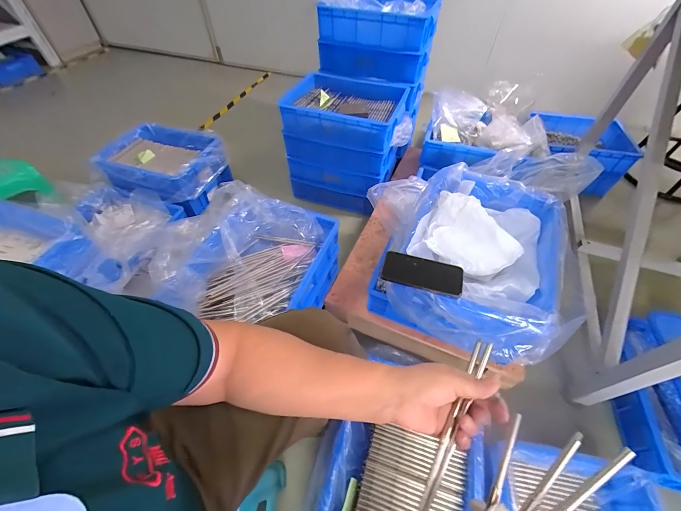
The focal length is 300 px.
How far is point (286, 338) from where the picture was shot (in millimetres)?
373

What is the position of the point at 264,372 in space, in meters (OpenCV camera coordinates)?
(-0.087, 0.134, 0.338)

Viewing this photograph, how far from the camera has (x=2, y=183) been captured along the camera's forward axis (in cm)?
118.2

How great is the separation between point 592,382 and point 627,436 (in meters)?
0.17

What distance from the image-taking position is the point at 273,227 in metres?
0.81

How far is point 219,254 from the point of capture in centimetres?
73.5

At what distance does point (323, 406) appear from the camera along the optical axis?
33.8cm

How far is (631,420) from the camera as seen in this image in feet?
2.48

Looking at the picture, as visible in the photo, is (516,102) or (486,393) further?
(516,102)

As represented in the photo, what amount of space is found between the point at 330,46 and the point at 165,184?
81.5cm

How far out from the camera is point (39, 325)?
17.1 centimetres

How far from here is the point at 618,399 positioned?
0.80 metres

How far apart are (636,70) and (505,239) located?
84.1 cm

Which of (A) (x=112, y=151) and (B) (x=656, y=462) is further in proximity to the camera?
(A) (x=112, y=151)

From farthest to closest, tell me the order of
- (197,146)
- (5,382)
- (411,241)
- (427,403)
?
(197,146) > (411,241) > (427,403) > (5,382)

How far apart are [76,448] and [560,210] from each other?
3.012ft

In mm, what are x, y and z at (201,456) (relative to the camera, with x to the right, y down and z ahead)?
(-187, 271, 398)

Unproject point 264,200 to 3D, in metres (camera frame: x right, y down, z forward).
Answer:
(-0.214, -0.154, 0.830)

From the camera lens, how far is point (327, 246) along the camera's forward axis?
0.76 m

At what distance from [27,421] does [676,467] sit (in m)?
1.11

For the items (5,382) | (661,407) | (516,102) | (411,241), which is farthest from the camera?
(516,102)

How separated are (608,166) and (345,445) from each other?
1497 millimetres

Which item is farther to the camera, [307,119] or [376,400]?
[307,119]
